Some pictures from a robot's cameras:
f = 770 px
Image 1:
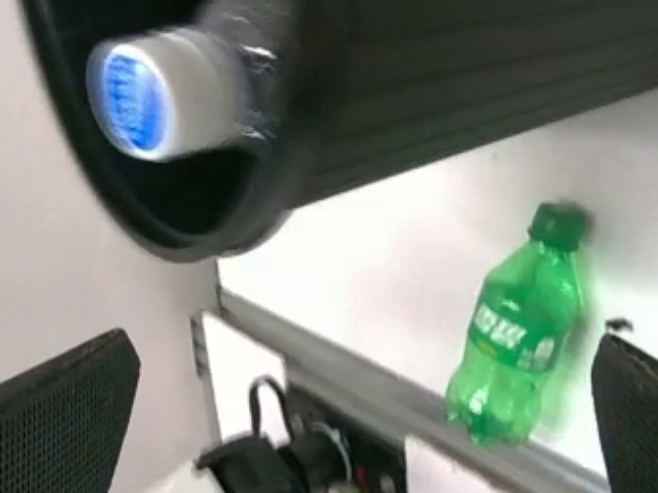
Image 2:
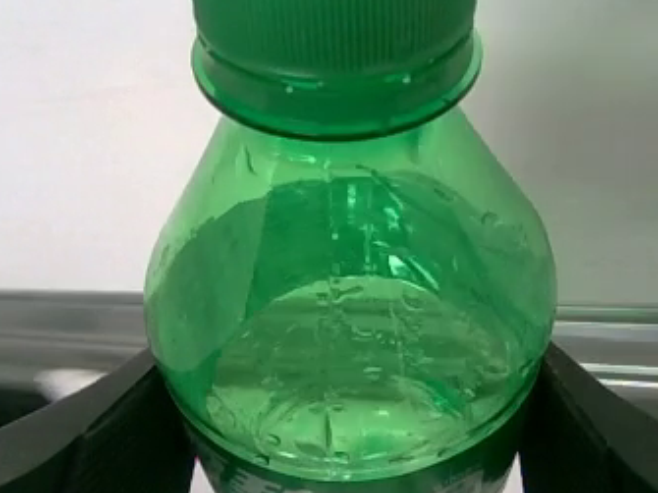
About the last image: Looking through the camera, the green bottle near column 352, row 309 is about 3.7 in away.
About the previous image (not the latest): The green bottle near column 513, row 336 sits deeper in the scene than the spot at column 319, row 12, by 10.8 in.
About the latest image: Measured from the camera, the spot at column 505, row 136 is 8.8 in away.
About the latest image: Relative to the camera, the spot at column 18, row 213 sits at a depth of 13.8 in.
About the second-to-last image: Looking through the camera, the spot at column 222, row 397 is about 38.8 in away.
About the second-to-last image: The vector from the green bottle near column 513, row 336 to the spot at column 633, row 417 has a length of 13.3 in.
